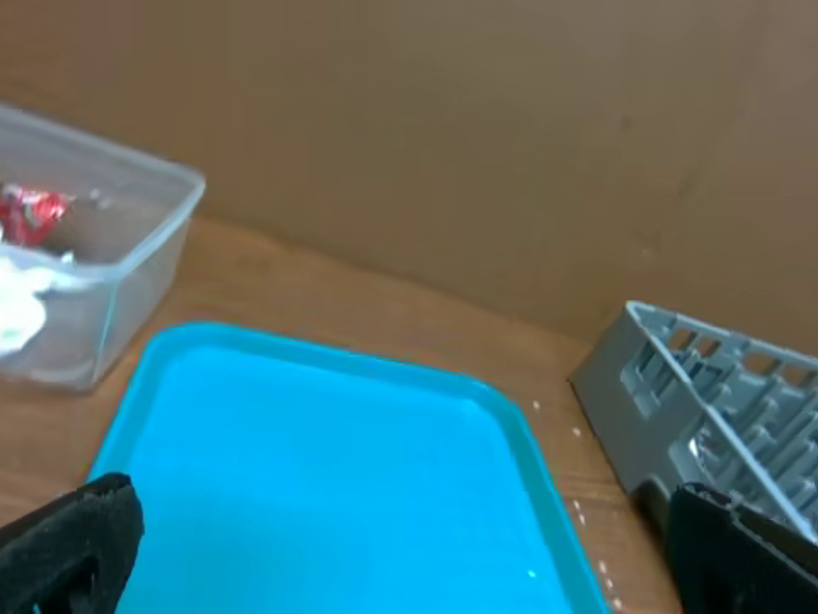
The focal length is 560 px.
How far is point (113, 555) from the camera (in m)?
0.087
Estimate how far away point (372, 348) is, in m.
0.506
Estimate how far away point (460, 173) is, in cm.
59.8
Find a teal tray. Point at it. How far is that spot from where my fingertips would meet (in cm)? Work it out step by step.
Where the fingertips would meet: pixel (400, 504), depth ≈ 9.5 cm
Teal tray: pixel (345, 486), depth ≈ 35.3 cm
Ahead = object depth - fingertip depth = 35.3 - 9.5 = 25.8 cm
Right of the fingertips ≈ -3.8 cm
Down from the fingertips ≈ 8.0 cm
Distance = sqrt(ahead^2 + right^2 + down^2) = sqrt(25.8^2 + (-3.8)^2 + 8.0^2) = 27.3 cm
